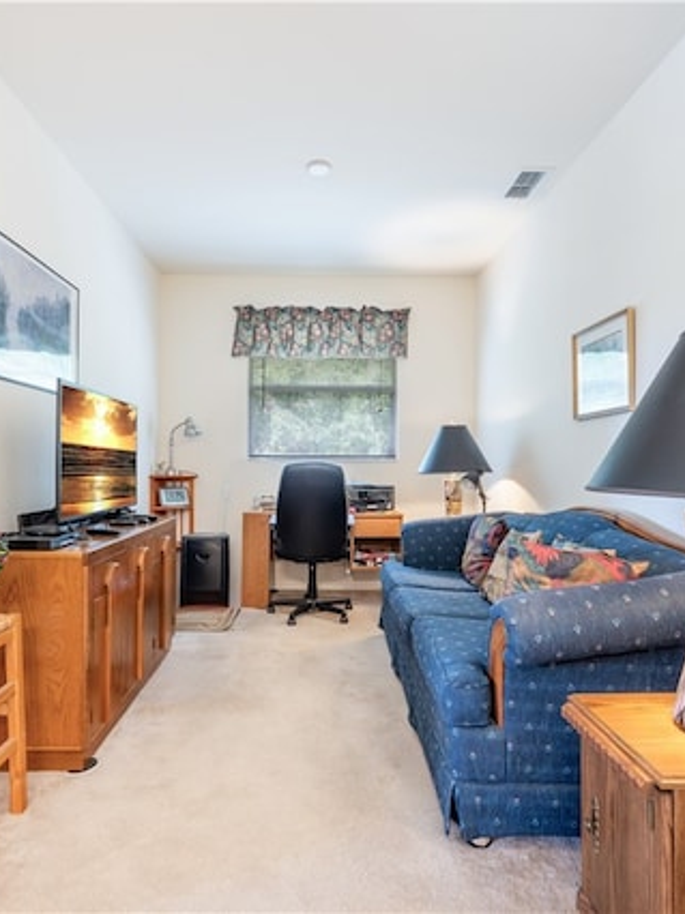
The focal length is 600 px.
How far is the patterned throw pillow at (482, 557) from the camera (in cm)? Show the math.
Edge pixels: (499, 515), (467, 582)
True span ~ 36.0 cm
Span in the image = sqrt((499 - 467)**2 + (582 - 515)**2) = 74 px
Distance from the camera = focal length * true span / span in the image = 600 * 36.0 / 74 = 291.9 cm
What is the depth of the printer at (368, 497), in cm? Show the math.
Edge pixels: (347, 497), (395, 497)
True span ~ 35.6 cm
Span in the image = 395 - 347 = 48 px
Distance from the camera = focal length * true span / span in the image = 600 * 35.6 / 48 = 445.0 cm
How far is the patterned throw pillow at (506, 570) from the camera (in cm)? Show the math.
Edge pixels: (511, 528), (494, 603)
True span ~ 31.9 cm
Span in the image = sqrt((511 - 494)**2 + (603 - 528)**2) = 77 px
Distance from the camera = focal length * true span / span in the image = 600 * 31.9 / 77 = 248.6 cm
